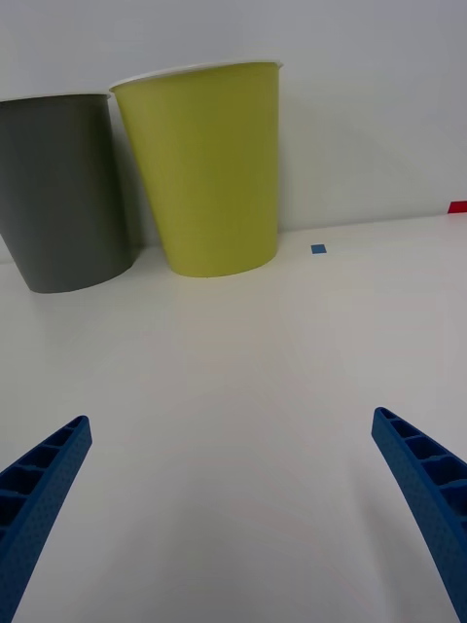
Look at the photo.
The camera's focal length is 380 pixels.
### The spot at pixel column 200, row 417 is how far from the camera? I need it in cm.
26.2

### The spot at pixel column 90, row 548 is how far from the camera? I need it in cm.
18.8

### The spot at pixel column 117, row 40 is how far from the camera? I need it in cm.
51.1

